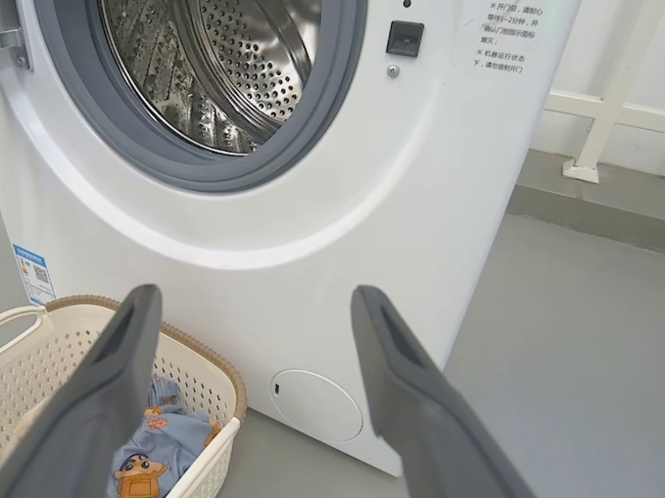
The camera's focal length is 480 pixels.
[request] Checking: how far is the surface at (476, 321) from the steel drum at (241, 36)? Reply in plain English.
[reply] Straight-line distance, the surface at (476, 321) to the steel drum at (241, 36): 0.558 m.
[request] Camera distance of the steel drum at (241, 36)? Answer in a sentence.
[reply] From the lens, the steel drum at (241, 36) is about 0.675 m away.
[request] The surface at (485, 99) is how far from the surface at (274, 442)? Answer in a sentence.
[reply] The surface at (274, 442) and the surface at (485, 99) are 0.438 m apart.
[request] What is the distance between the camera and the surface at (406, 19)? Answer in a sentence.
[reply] Seen from the camera, the surface at (406, 19) lies at a depth of 0.316 m.
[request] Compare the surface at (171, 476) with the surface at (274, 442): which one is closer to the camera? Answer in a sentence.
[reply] When the surface at (171, 476) and the surface at (274, 442) are compared by distance to the camera, the closer is the surface at (171, 476).
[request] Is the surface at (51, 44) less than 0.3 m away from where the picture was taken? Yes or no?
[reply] no
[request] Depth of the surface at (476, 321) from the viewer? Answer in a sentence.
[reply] Looking through the camera, the surface at (476, 321) is about 0.804 m away.
